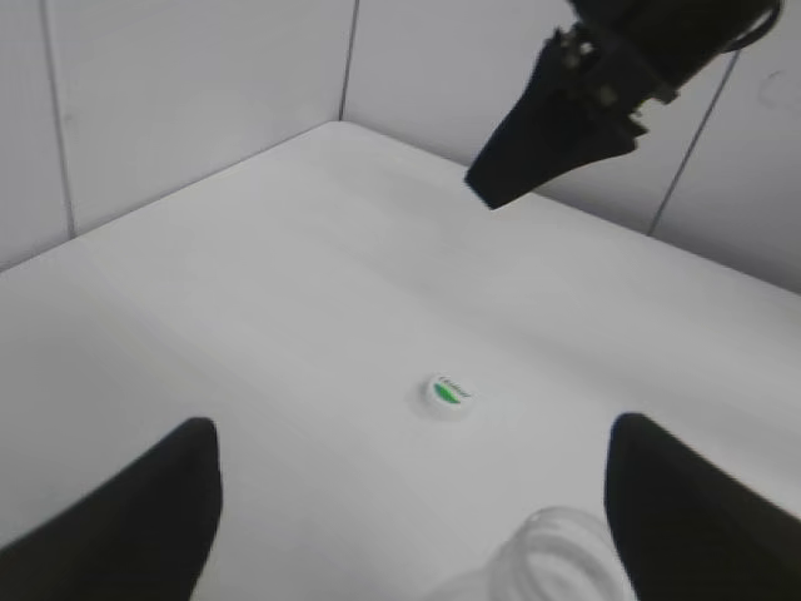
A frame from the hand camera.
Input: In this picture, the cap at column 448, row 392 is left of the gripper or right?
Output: It's right for the cap at column 448, row 392.
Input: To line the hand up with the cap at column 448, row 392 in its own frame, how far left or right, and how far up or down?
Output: Shift 29 mm to the right and 149 mm down.
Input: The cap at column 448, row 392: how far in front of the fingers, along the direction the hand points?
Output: The cap at column 448, row 392: 269 mm.
